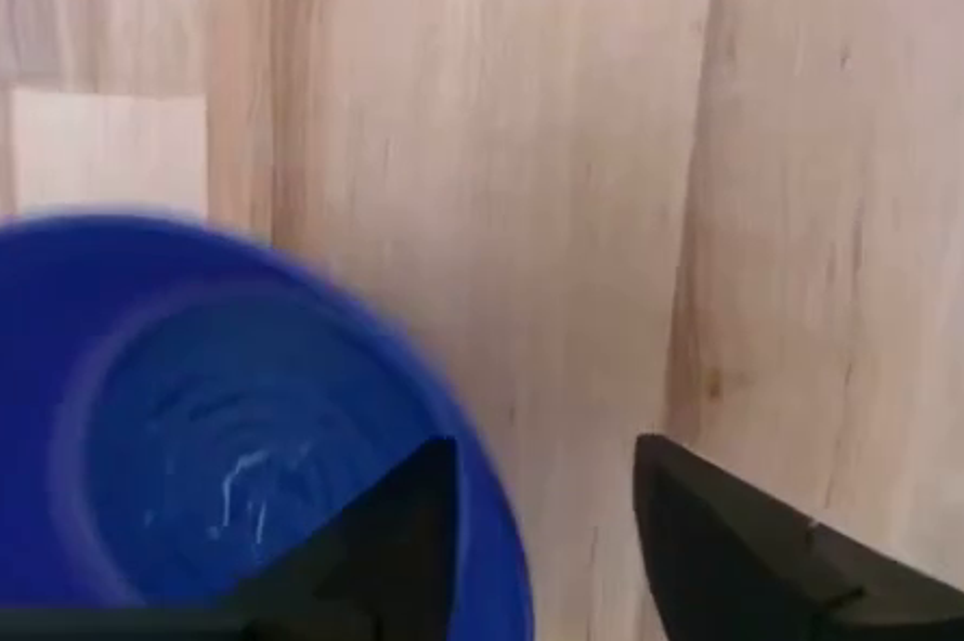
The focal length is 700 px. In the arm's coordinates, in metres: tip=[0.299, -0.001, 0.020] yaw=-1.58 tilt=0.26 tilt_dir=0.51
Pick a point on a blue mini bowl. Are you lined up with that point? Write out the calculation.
Blue mini bowl: pixel (115, 432)
Where the gripper would land: (558, 429)
Error right in the image ≈ -0.082 m
Error up in the image ≈ 0.001 m
Image right, in the arm's axes = (cos(yaw), sin(yaw)) = (cos(-1.58), sin(-1.58)) = (-0.009, -1.000)
Image up, in the arm's axes = (-sin(yaw), cos(yaw)) = (1.000, -0.009)
Move = error right · image right + error up · image up = -0.082 · (-0.009, -1.000) + 0.001 · (1.000, -0.009) = (0.002, 0.082) m
Goal = tip + move = (0.299, -0.001) + (0.002, 0.082) = (0.301, 0.081) m
Distance to move = √(0.002² + 0.082²) = 0.082 m
Lined up (within 0.02 m)? 0.082 ≥ 0.02, so no
